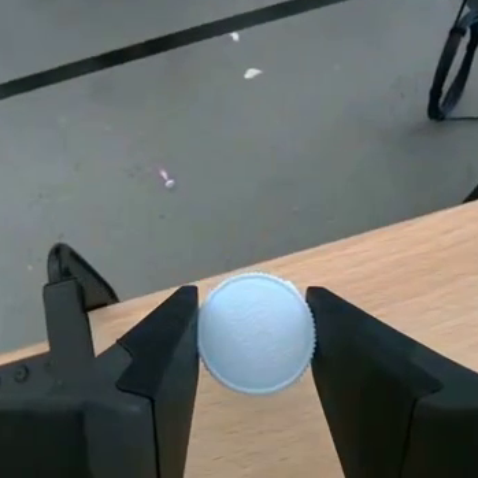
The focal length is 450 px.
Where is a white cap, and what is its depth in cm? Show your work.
Pixel: (255, 314)
Endpoints: (256, 273), (256, 393)
Apparent size = 393 - 273 = 120 px
Real size ≈ 2.6 cm
Distance = focal length * real size / apparent size = 450 * 2.6 / 120 = 9.8 cm
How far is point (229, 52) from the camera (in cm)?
153.9
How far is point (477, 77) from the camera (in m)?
1.39
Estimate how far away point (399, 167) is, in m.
1.30
